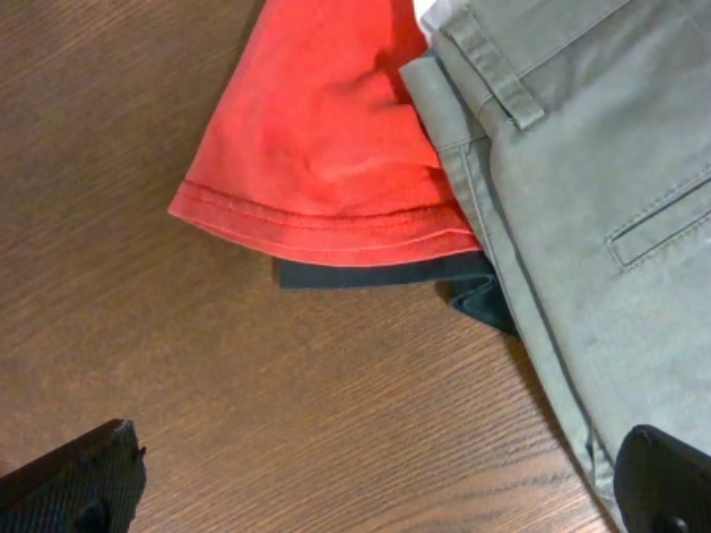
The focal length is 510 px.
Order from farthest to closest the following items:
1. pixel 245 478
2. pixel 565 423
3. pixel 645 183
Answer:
1. pixel 245 478
2. pixel 565 423
3. pixel 645 183

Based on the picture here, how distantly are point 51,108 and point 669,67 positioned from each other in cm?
26.0

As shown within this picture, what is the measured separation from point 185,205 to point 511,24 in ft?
0.502

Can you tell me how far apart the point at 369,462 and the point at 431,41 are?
7.01 inches

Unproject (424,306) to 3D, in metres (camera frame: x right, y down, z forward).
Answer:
(0.031, 0.018, 0.224)

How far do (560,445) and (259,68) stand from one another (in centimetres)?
20.8

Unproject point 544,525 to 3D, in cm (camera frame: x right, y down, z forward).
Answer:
(8.3, 11.3, 21.9)

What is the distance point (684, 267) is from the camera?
0.605ft

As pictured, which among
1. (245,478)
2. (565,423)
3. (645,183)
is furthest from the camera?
(245,478)

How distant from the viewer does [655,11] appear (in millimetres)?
181

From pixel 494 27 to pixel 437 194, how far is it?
68 mm

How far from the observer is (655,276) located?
0.186 meters

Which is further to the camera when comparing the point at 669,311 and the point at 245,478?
the point at 245,478

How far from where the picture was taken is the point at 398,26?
0.217 metres

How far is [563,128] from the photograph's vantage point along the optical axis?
0.184m

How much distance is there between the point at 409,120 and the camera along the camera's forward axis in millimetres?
207

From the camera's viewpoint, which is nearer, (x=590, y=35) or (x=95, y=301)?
(x=590, y=35)

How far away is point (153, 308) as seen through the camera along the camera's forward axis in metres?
0.233

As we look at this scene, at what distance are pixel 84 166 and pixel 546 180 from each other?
0.200 m

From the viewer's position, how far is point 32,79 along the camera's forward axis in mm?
239

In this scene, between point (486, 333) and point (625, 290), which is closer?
point (625, 290)

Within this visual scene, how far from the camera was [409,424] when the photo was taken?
0.224 metres

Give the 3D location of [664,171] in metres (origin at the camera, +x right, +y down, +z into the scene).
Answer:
(0.113, -0.035, 0.181)
